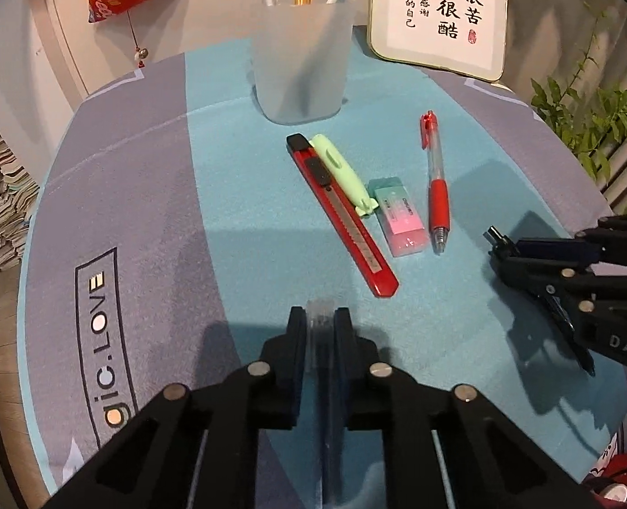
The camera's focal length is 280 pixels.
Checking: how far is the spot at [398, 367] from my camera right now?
Roughly 118 mm.
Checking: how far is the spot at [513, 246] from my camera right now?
Roughly 138 mm.
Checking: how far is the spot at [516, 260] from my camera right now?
Roughly 125 mm.
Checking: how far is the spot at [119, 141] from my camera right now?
Roughly 188 mm.
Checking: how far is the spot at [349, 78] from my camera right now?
Roughly 230 mm.
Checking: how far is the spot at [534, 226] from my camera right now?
Roughly 156 mm.
